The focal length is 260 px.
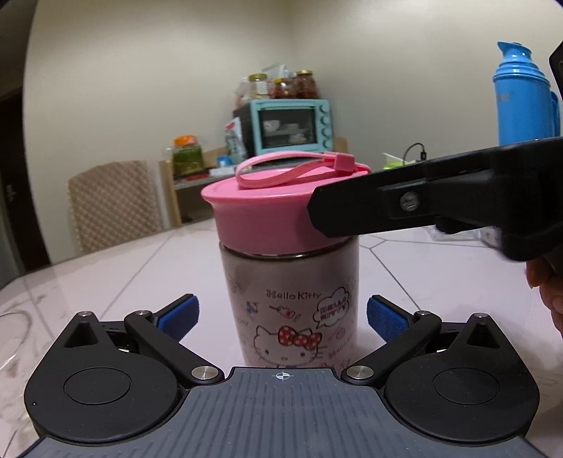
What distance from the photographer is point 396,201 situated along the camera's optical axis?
76 millimetres

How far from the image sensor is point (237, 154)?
120.6cm

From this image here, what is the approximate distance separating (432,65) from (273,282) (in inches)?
42.86

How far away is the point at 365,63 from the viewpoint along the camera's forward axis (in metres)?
1.000

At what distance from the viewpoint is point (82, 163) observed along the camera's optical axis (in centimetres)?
98.2

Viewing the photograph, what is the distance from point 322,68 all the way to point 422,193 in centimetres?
147.1

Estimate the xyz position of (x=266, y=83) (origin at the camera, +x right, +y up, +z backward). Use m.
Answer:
(-0.075, 0.709, -1.112)

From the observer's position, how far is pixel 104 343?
0.065m

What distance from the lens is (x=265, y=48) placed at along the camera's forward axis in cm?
129.3

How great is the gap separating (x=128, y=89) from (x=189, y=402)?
1.428 m

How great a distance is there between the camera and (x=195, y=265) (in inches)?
14.88

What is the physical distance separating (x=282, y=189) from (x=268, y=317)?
0.210ft

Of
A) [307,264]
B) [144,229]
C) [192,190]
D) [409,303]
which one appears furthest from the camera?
[192,190]

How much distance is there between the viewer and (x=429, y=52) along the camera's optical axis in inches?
28.87

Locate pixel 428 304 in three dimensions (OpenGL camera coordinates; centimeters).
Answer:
(14.8, -7.3, -23.1)

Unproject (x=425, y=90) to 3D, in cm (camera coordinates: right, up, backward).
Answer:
(56.5, 56.1, -81.5)

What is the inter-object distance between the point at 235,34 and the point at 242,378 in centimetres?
164.6

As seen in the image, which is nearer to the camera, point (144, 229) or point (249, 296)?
point (249, 296)

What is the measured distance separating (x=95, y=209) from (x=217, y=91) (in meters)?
0.859

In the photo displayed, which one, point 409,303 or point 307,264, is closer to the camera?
point 307,264

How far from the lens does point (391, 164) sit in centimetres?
60.2

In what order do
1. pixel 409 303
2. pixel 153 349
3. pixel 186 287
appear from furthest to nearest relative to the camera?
pixel 186 287
pixel 409 303
pixel 153 349
